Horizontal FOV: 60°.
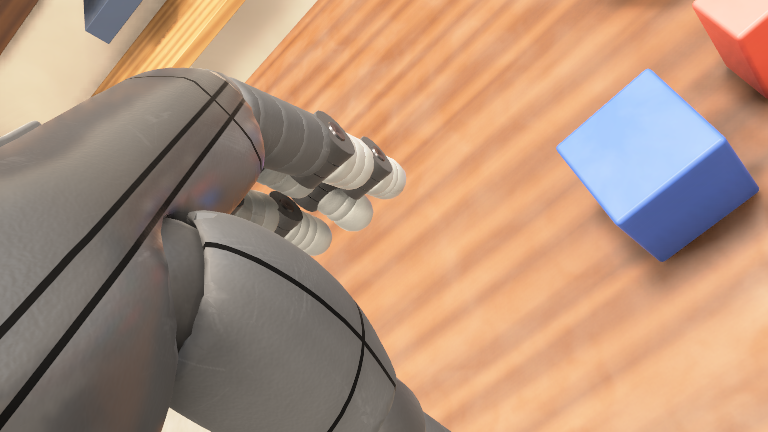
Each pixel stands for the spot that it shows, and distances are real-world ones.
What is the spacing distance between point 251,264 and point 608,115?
1.218 ft

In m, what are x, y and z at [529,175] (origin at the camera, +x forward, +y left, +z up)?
(0.525, -0.116, 0.032)

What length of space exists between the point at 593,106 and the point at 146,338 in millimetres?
490

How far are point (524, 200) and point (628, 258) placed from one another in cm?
10.0

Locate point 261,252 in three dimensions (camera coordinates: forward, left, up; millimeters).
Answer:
(80, 15, -4)

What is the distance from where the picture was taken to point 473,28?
629 millimetres

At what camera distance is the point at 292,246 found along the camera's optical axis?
0.283ft

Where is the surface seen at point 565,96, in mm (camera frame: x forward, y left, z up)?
(530, -146, 96)

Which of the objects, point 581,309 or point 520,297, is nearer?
point 581,309

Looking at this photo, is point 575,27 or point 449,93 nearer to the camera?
point 575,27

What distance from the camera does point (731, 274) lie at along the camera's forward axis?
1.315 feet

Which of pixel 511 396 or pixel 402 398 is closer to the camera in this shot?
pixel 402 398

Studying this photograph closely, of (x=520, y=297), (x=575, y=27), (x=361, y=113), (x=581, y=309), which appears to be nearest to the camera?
(x=581, y=309)

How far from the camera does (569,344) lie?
0.453 meters

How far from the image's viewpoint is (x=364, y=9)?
29.95 inches

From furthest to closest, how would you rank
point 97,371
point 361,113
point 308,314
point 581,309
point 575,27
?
point 361,113
point 575,27
point 581,309
point 308,314
point 97,371

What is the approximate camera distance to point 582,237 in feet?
1.559

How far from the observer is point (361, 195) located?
17.3cm

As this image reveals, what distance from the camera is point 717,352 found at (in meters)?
0.390

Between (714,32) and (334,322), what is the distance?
0.400 meters

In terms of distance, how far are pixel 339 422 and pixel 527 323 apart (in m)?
0.413

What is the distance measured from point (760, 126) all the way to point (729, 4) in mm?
86

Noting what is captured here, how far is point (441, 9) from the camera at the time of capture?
2.198 ft
